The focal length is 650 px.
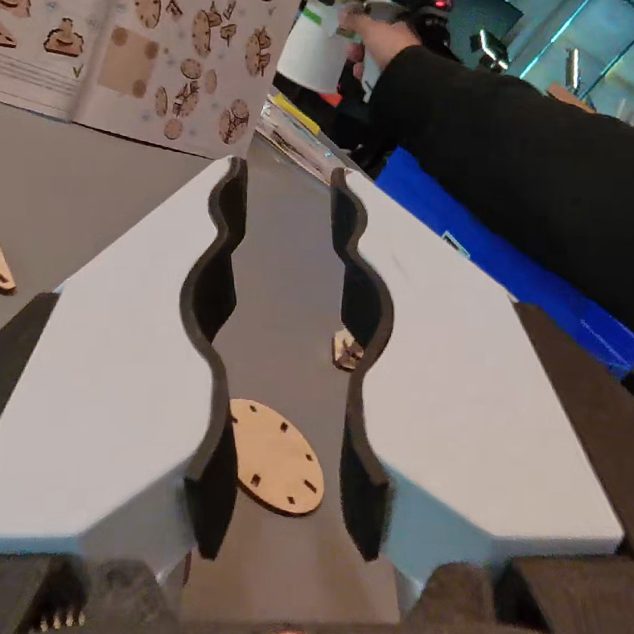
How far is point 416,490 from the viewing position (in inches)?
2.82

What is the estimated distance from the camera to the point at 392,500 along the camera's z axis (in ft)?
0.24

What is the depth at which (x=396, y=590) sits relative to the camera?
0.850ft

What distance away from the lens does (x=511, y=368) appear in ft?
0.28

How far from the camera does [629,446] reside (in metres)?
0.08

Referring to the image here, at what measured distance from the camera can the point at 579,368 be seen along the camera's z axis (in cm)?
8.6
